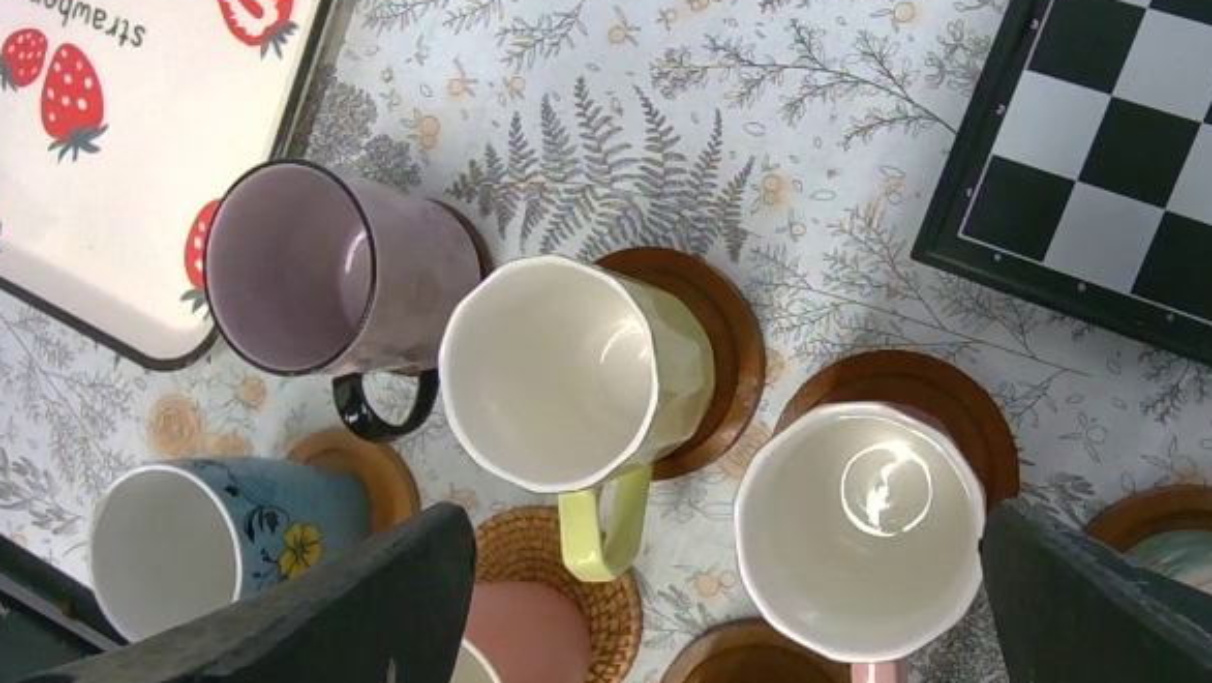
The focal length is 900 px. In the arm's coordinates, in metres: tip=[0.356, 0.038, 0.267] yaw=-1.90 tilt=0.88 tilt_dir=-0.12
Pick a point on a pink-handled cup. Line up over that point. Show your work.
Pink-handled cup: pixel (861, 501)
Spot straight below the gripper: (867, 444)
Offset right in the image ≈ -0.005 m
Offset up in the image ≈ -0.025 m
Image right, in the arm's axes = (cos(yaw), sin(yaw)) = (cos(-1.90), sin(-1.90)) = (-0.323, -0.946)
Image up, in the arm's axes = (-sin(yaw), cos(yaw)) = (0.946, -0.323)
Move = offset right × image right + offset up × image up = -0.005 × (-0.323, -0.946) + (-0.025) × (0.946, -0.323) = (-0.022, 0.013) m
New position = tip + move = (0.356, 0.038) + (-0.022, 0.013) = (0.334, 0.051) m
Distance to move = √((-0.022)² + 0.013²) = 0.026 m
Lined up to begin with (within 0.02 m)? 0.026 ≥ 0.02, so no
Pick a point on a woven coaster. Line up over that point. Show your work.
Woven coaster: pixel (520, 535)
Spot straight below the gripper: (867, 444)
Offset right in the image ≈ -0.178 m
Offset up in the image ≈ -0.050 m
Image right, in the arm's axes = (cos(yaw), sin(yaw)) = (cos(-1.90), sin(-1.90)) = (-0.323, -0.946)
Image up, in the arm's axes = (-sin(yaw), cos(yaw)) = (0.946, -0.323)
Move = offset right × image right + offset up × image up = -0.178 × (-0.323, -0.946) + (-0.050) × (0.946, -0.323) = (0.010, 0.185) m
New position = tip + move = (0.356, 0.038) + (0.010, 0.185) = (0.366, 0.223) m
Distance to move = √(0.010² + 0.185²) = 0.185 m
Lined up to begin with (within 0.02 m)? 0.185 ≥ 0.02, so no
